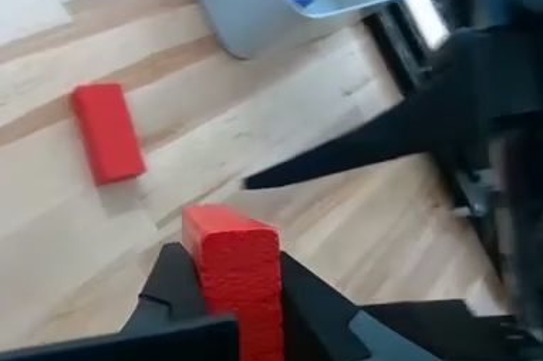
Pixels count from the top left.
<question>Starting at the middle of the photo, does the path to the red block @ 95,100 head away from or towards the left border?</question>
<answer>towards</answer>
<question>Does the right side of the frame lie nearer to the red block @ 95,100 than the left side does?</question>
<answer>no</answer>
